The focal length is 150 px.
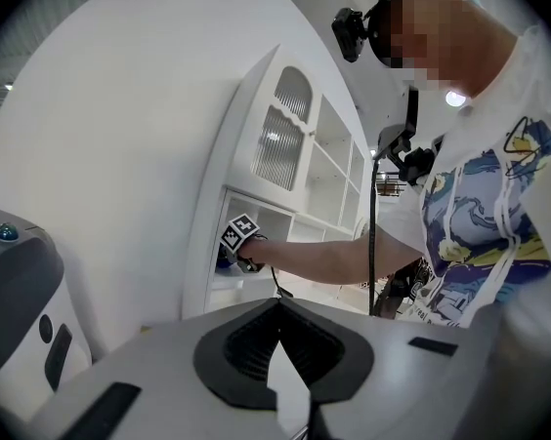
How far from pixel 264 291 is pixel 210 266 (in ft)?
1.025

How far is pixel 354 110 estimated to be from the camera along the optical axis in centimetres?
139.2

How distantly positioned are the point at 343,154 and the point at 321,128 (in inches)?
8.58

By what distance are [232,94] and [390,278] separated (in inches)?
76.22

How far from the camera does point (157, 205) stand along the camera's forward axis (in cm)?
45.5

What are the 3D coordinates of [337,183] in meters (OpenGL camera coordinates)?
(0.379, 0.225, -0.853)

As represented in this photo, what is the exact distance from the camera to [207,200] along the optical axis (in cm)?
43.4

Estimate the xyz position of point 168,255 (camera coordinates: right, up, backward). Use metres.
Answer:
(-0.411, -0.131, -0.488)

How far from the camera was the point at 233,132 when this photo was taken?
0.398 meters

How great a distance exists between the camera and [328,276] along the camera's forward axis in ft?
1.019

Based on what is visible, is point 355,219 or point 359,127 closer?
point 355,219

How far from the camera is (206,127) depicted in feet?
1.700

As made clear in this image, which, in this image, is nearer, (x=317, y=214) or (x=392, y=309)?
(x=317, y=214)

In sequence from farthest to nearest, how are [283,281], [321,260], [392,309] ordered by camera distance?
[392,309]
[283,281]
[321,260]

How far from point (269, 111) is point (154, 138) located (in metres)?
0.422

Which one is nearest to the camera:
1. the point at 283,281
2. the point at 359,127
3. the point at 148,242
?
the point at 148,242

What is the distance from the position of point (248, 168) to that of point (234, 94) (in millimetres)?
494

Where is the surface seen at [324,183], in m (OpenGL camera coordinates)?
(0.317, 0.236, -0.913)

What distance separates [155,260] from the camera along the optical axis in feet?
1.511

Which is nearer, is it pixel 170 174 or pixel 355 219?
pixel 170 174

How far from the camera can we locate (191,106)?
1.523 feet

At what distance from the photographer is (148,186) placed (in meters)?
0.432

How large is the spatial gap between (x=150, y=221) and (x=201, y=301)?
1.127 ft
